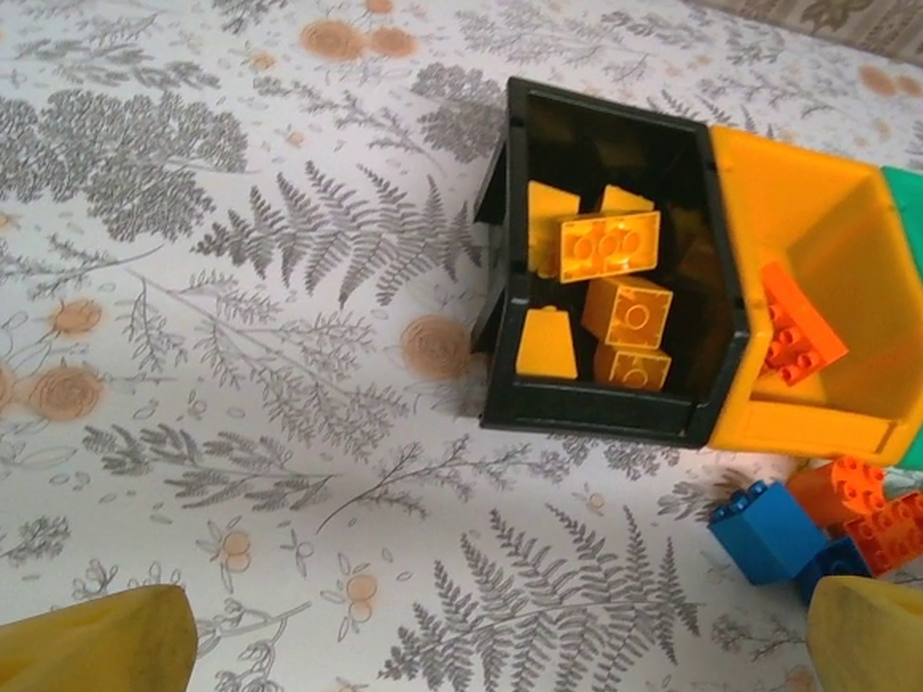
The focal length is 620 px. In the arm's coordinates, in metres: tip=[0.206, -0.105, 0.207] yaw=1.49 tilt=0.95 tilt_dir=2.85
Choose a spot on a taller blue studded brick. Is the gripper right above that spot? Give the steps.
Taller blue studded brick: at (772, 540)
Spot straight below the gripper: (368, 664)
Offset right in the image ~ 0.188 m
Offset up in the image ~ 0.054 m
Image right, in the arm's axes = (cos(yaw), sin(yaw)) = (cos(1.49), sin(1.49)) = (0.081, 0.997)
Image up, in the arm's axes = (-sin(yaw), cos(yaw)) = (-0.997, 0.081)
Move = offset right * image right + offset up * image up = 0.188 * (0.081, 0.997) + 0.054 * (-0.997, 0.081) = (-0.039, 0.192) m
Goal = tip + move = (0.206, -0.105) + (-0.039, 0.192) = (0.167, 0.087) m
Distance to move = sqrt((-0.039)**2 + 0.192**2) = 0.196 m
Lined up (within 0.02 m)? 0.196 >= 0.02, so no
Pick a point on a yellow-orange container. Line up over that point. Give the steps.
Yellow-orange container: at (813, 213)
Spot straight below the gripper: (368, 664)
Offset right in the image ~ 0.259 m
Offset up in the image ~ 0.265 m
Image right, in the arm's axes = (cos(yaw), sin(yaw)) = (cos(1.49), sin(1.49)) = (0.081, 0.997)
Image up, in the arm's axes = (-sin(yaw), cos(yaw)) = (-0.997, 0.081)
Move = offset right * image right + offset up * image up = 0.259 * (0.081, 0.997) + 0.265 * (-0.997, 0.081) = (-0.243, 0.280) m
Goal = tip + move = (0.206, -0.105) + (-0.243, 0.280) = (-0.037, 0.175) m
Distance to move = sqrt((-0.243)**2 + 0.280**2) = 0.371 m
Already lined up (within 0.02 m)? 0.371 >= 0.02, so no
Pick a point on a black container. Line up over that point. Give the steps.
Black container: at (570, 142)
Spot straight below the gripper: (368, 664)
Offset right in the image ~ 0.087 m
Offset up in the image ~ 0.269 m
Image right, in the arm's axes = (cos(yaw), sin(yaw)) = (cos(1.49), sin(1.49)) = (0.081, 0.997)
Image up, in the arm's axes = (-sin(yaw), cos(yaw)) = (-0.997, 0.081)
Move = offset right * image right + offset up * image up = 0.087 * (0.081, 0.997) + 0.269 * (-0.997, 0.081) = (-0.261, 0.109) m
Goal = tip + move = (0.206, -0.105) + (-0.261, 0.109) = (-0.055, 0.004) m
Distance to move = sqrt((-0.261)**2 + 0.109**2) = 0.283 m
Already lined up (within 0.02 m)? 0.283 >= 0.02, so no
